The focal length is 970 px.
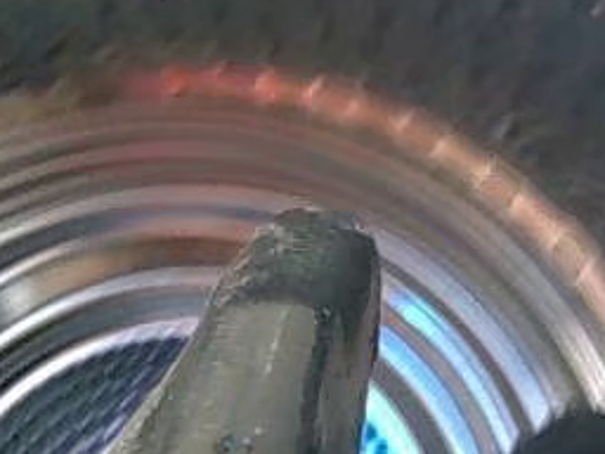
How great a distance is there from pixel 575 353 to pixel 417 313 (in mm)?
101

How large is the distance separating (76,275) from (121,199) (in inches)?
2.07

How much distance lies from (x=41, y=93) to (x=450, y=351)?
0.28 meters

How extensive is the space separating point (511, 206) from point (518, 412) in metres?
0.13

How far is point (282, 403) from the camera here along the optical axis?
65 mm

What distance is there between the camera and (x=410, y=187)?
58.5cm

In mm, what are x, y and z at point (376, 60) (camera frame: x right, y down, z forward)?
(41, -91, 520)

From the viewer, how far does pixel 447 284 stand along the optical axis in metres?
0.60

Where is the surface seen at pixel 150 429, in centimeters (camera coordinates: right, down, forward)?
(-1.0, 1.3, 6.6)

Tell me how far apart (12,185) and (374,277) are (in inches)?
21.23

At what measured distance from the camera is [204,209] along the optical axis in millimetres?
609

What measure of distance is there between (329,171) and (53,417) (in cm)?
21.8

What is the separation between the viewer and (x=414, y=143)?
1.877 feet

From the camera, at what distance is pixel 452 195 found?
580 millimetres

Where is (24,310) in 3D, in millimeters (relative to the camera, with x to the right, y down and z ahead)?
(-161, 49, 611)

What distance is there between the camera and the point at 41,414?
609mm

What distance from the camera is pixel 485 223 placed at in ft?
1.90

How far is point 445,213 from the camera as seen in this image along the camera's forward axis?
23.02 inches
